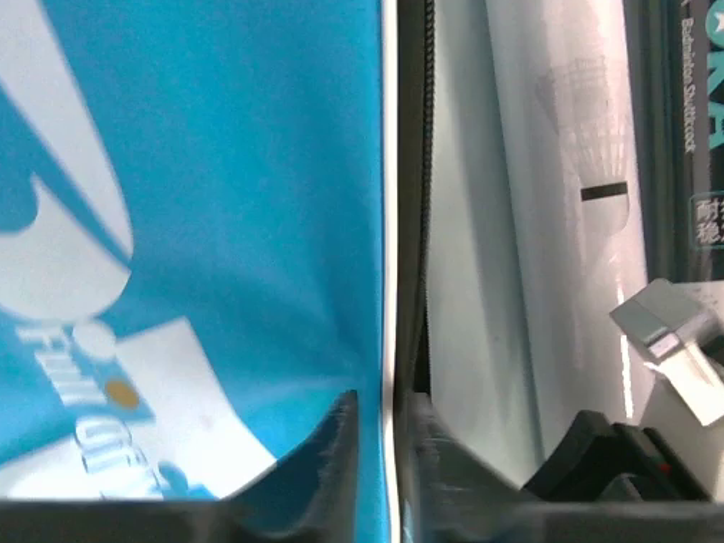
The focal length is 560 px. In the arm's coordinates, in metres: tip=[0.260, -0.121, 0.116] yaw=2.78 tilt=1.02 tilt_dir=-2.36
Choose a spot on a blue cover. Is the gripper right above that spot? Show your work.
Blue cover: at (154, 164)
Where the gripper would land: (274, 387)
Error right in the image ≈ -0.043 m
Error up in the image ≈ 0.078 m
Image right, in the arm's axes = (cos(yaw), sin(yaw)) = (cos(2.78), sin(2.78)) = (-0.935, 0.354)
Image up, in the arm's axes = (-sin(yaw), cos(yaw)) = (-0.354, -0.935)
Move = error right × image right + error up × image up = -0.043 × (-0.935, 0.354) + 0.078 × (-0.354, -0.935) = (0.013, -0.088) m
Target = tip + move = (0.260, -0.121) + (0.013, -0.088) = (0.273, -0.209) m
Length of the move = √(0.013² + (-0.088)²) = 0.089 m
Lined up (within 0.02 m)? 0.089 ≥ 0.02, so no
